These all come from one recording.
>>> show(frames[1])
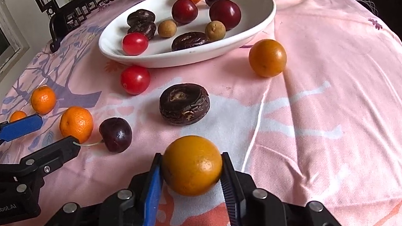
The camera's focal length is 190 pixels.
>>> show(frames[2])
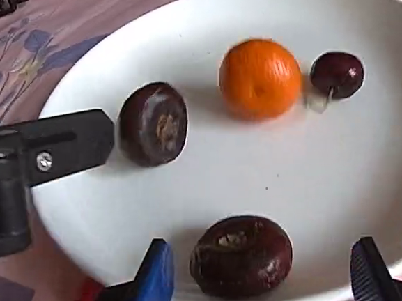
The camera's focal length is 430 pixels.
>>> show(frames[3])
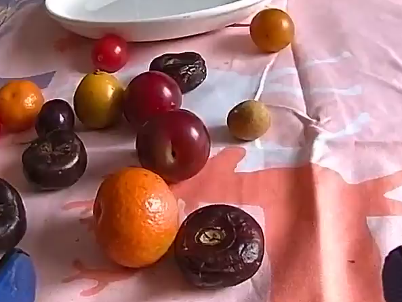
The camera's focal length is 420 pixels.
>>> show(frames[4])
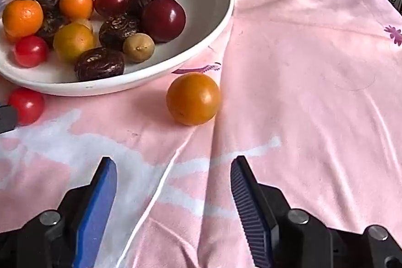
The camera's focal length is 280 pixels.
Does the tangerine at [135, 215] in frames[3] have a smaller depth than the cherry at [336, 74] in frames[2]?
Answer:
Yes
